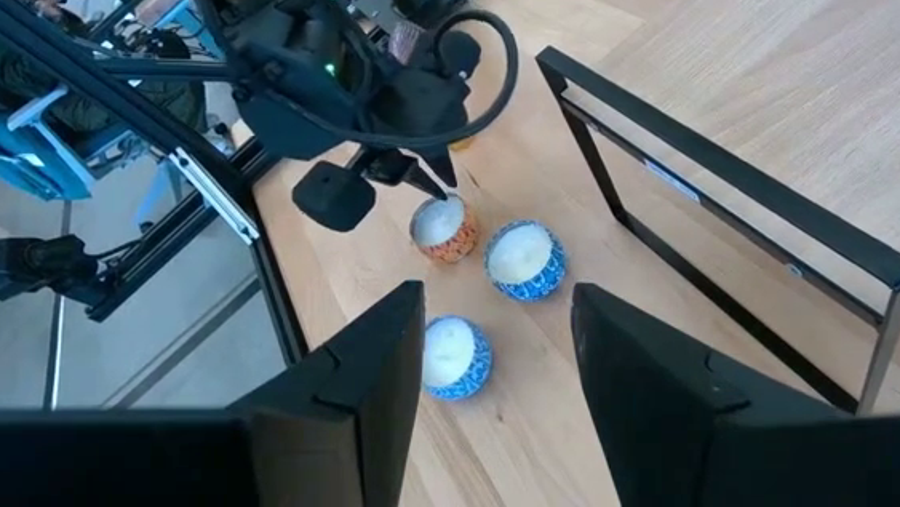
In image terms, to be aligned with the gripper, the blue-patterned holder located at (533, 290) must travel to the left.
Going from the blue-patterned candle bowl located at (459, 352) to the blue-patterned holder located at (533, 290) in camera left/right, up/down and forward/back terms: 5.6 centimeters to the right, 4.6 centimeters up and 0.8 centimeters forward.
